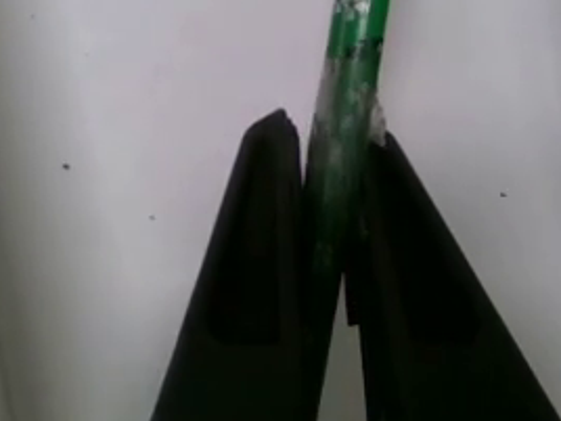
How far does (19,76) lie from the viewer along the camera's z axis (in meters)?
0.169

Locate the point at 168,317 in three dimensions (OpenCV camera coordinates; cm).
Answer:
(-2.8, 2.7, 17.3)

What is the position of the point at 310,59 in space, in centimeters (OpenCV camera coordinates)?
(0.7, -3.7, 16.6)

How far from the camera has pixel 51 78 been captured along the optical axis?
17.0 centimetres

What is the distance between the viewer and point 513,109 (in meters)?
0.167

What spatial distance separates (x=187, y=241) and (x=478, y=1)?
0.094m

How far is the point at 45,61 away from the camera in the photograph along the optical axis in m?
0.169

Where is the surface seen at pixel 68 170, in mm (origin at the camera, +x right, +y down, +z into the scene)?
(-55, -10, 174)

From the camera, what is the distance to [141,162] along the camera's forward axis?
6.78 inches

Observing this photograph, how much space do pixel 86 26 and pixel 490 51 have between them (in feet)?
0.332

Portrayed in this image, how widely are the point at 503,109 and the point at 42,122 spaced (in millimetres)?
116

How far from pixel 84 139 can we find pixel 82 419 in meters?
0.073

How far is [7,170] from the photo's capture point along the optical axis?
0.175 metres

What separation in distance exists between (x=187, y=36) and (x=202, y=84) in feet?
0.042

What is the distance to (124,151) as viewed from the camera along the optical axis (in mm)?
172

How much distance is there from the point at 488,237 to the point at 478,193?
11 mm

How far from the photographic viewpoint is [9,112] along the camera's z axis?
0.561ft

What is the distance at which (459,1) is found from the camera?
165 mm
